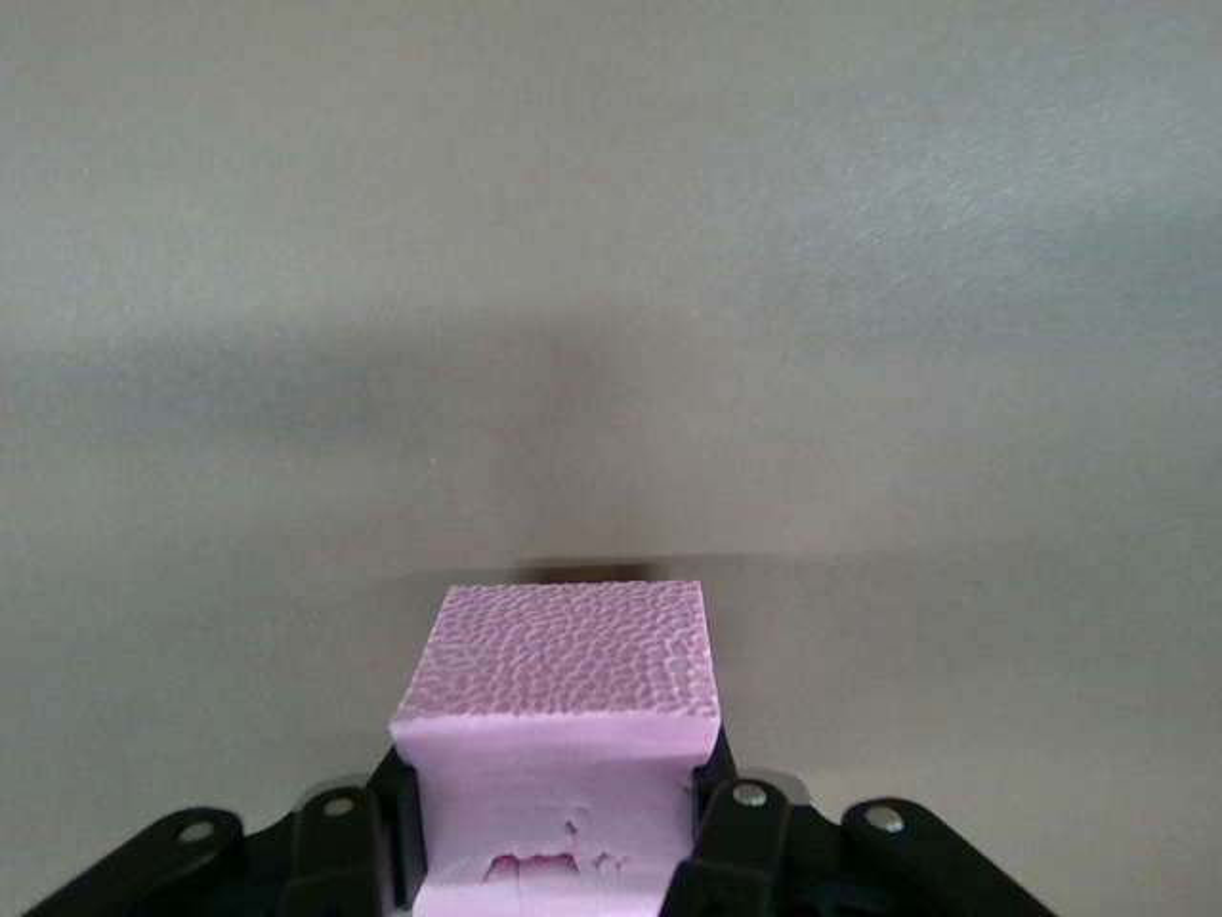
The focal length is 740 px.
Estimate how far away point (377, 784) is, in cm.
12.2
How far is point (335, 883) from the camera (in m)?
0.089
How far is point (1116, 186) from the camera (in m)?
0.177
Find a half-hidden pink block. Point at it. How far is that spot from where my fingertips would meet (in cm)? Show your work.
Where the fingertips would meet: at (567, 730), depth ≈ 16.4 cm
Half-hidden pink block: at (558, 717), depth ≈ 12.6 cm
Ahead = object depth - fingertip depth = 12.6 - 16.4 = -3.8 cm
Right of the fingertips ≈ 0.1 cm
Down from the fingertips ≈ -1.6 cm
Straight-line distance = sqrt(ahead^2 + right^2 + down^2) = sqrt((-3.8)^2 + 0.1^2 + (-1.6)^2) = 4.1 cm
